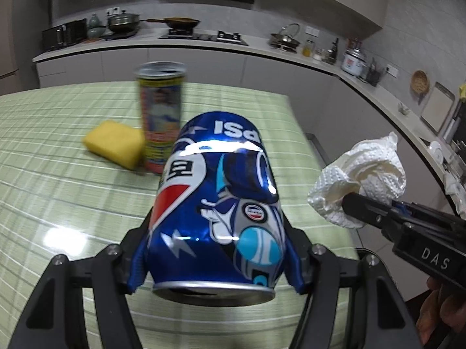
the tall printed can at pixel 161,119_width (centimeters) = 4.3
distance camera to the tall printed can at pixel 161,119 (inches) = 7.7
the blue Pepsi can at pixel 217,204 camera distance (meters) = 0.073
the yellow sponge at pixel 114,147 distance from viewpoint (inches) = 9.3
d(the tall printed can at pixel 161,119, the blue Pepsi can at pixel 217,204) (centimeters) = 14.7
